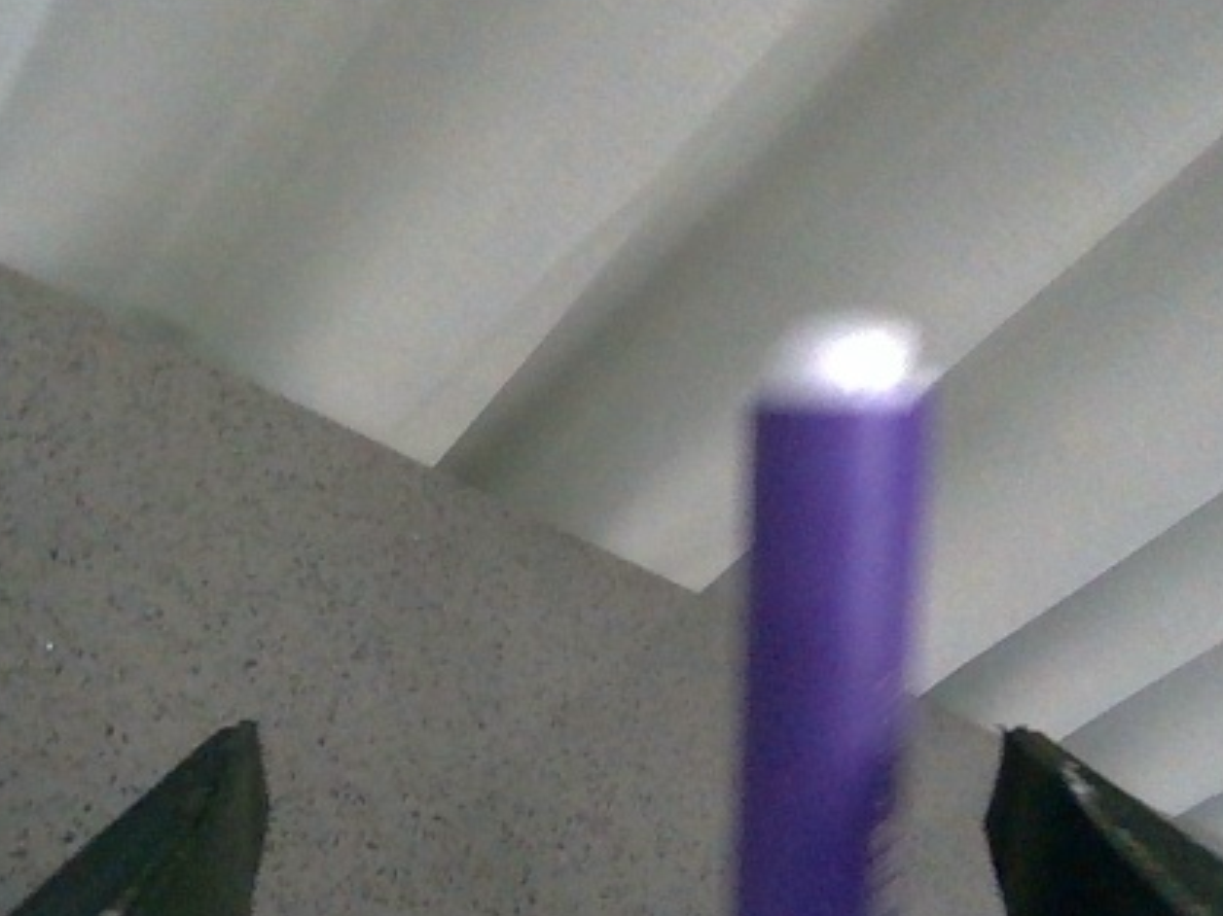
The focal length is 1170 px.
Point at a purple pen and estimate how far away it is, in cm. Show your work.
Location: (842, 412)
Opposite edges: (742, 762), (896, 768)
Apparent span = sqrt((896 - 742)**2 + (768 - 762)**2) = 154 px
Physical span ~ 1.3 cm
Distance = focal length * physical span / apparent span = 1170 * 1.3 / 154 = 9.9 cm
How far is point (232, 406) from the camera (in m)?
0.384
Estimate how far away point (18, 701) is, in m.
0.257
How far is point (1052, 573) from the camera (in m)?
0.524
